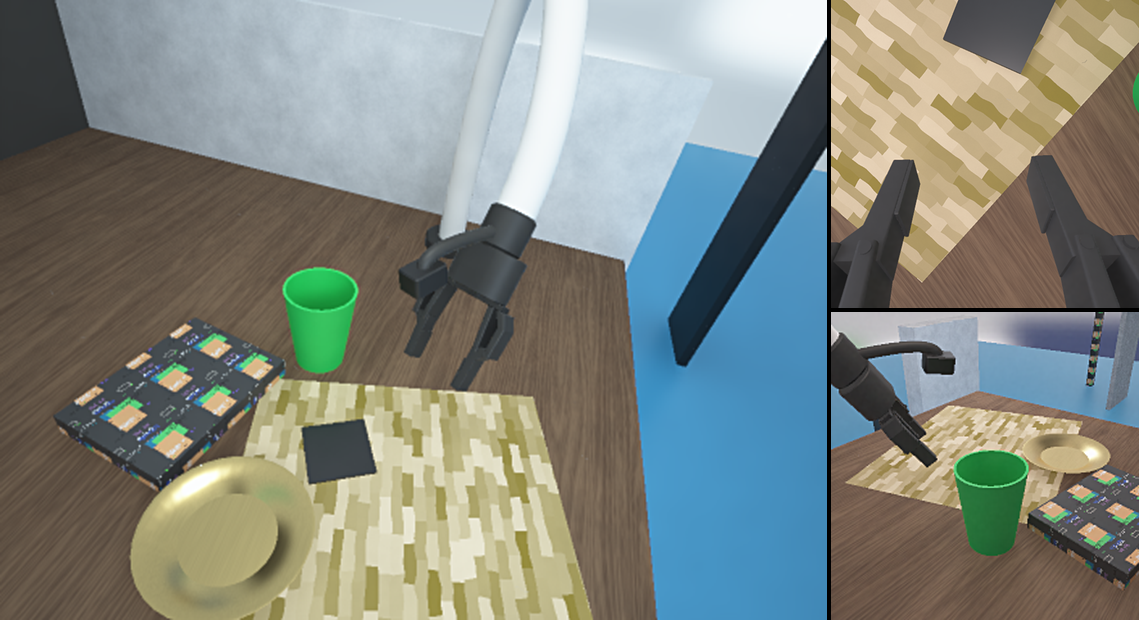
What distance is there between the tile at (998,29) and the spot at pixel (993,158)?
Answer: About 10.6 cm.
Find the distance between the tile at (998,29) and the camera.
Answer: About 17.0 cm.
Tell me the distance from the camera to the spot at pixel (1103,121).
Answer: About 17.9 cm.
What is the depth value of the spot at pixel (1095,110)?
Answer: About 17.8 cm.
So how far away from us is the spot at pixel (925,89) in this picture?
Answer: About 18.2 cm.
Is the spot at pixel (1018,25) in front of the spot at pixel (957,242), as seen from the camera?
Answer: Yes.
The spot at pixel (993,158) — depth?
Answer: About 18.7 cm.
